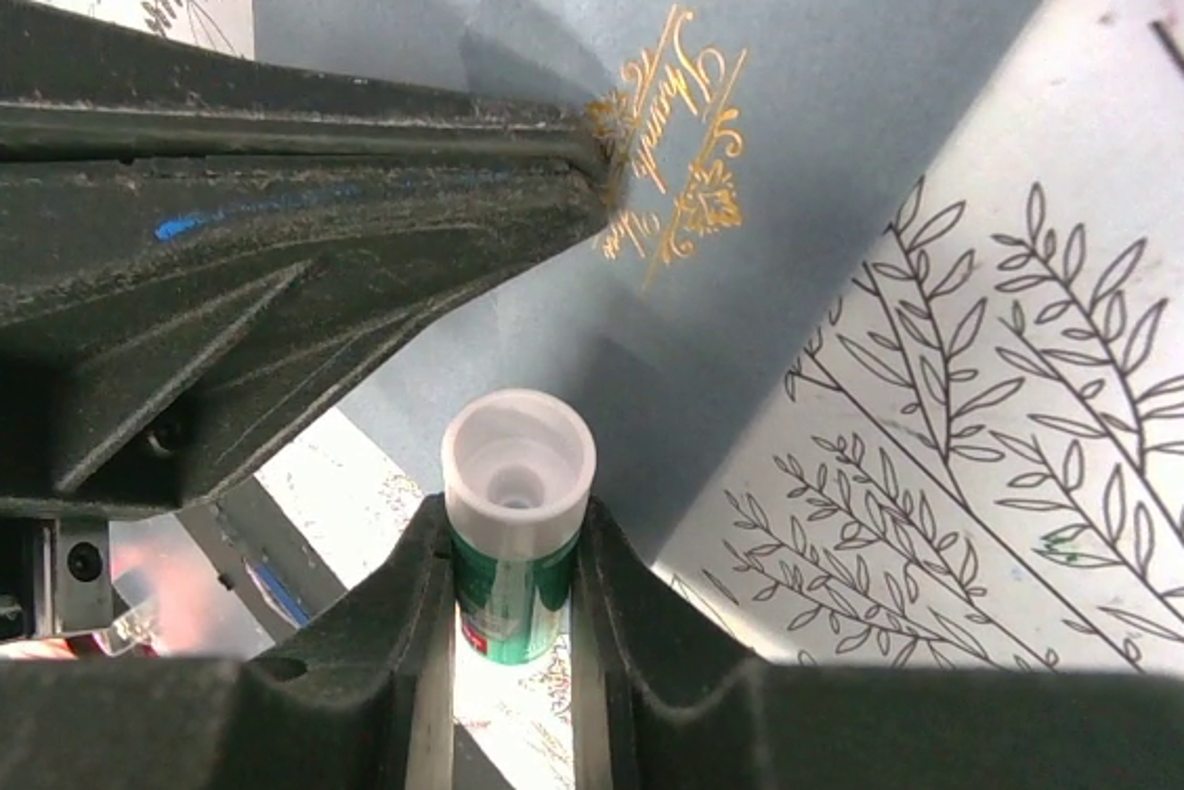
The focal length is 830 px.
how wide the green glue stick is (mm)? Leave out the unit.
17

